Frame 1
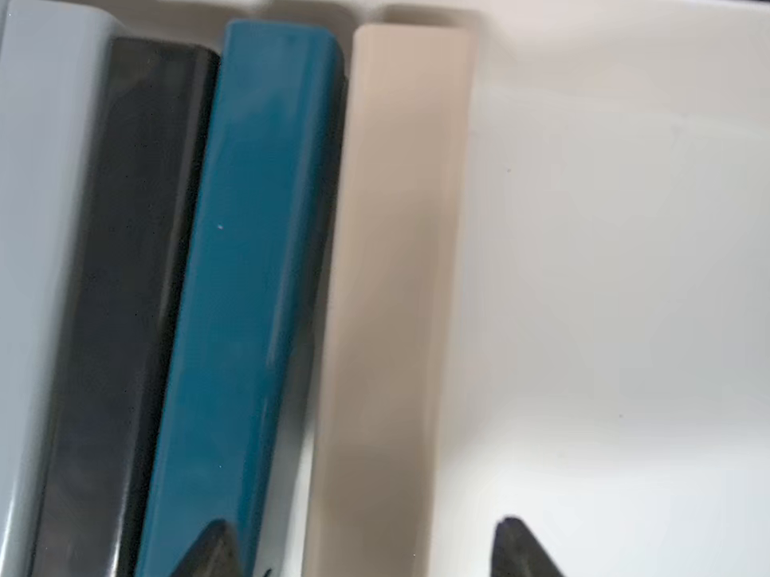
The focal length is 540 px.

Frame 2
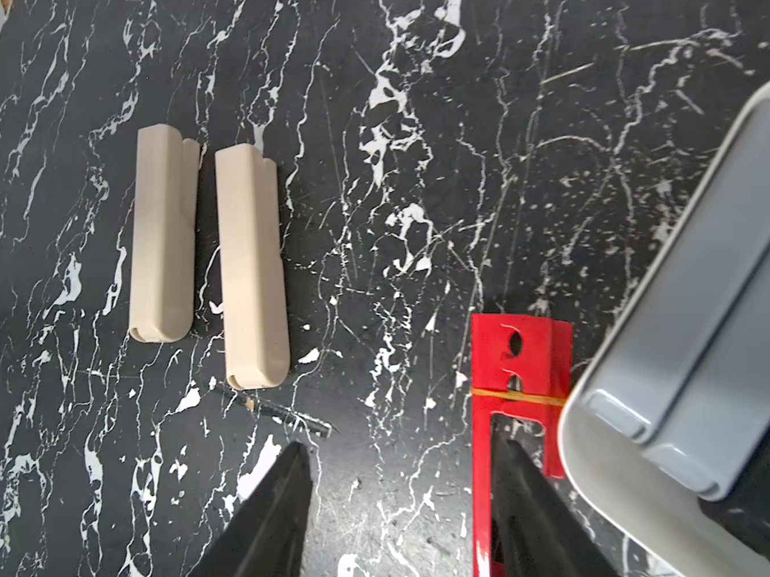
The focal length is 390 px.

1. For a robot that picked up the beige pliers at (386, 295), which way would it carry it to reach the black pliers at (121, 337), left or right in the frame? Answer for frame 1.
left
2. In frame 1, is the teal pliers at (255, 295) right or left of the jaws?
left
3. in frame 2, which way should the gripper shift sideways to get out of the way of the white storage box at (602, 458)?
left
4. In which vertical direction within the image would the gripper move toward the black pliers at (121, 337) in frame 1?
up
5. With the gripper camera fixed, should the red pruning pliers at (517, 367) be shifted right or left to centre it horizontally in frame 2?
left
